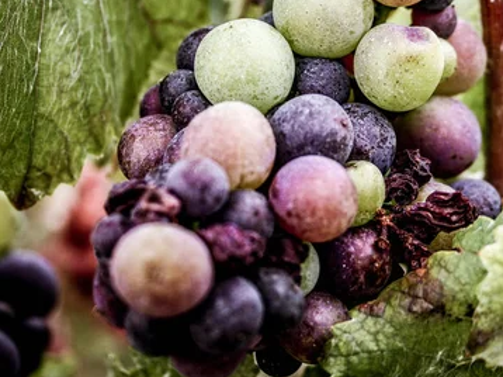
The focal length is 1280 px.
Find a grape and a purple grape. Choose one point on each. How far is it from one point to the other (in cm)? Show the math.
Grape: pixel (162, 269), depth ~ 15.4 cm
Purple grape: pixel (312, 130), depth ~ 17.5 cm
Difference in the image plane ~ 2.4 cm
Depth difference = 17.5 - 15.4 = 2.1 cm
Straight-line distance = sqrt(difference in the image plane**2 + depth difference**2) = sqrt(2.4**2 + 2.1**2) = 3.2 cm
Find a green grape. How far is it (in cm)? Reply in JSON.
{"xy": [322, 9], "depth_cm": 18.7}
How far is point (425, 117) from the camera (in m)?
0.202
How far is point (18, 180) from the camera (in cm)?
21.8
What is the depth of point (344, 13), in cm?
18.8
